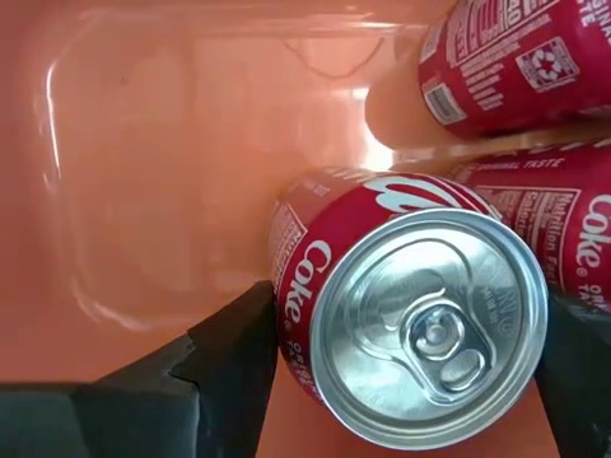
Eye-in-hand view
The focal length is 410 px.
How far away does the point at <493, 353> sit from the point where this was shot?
about 8.2 centimetres
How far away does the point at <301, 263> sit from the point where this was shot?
about 8.5 centimetres
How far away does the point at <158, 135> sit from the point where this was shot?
about 18.6 centimetres
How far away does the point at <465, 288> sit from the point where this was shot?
about 7.9 centimetres
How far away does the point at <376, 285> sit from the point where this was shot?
about 7.8 centimetres
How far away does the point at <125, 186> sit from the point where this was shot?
about 18.8 centimetres
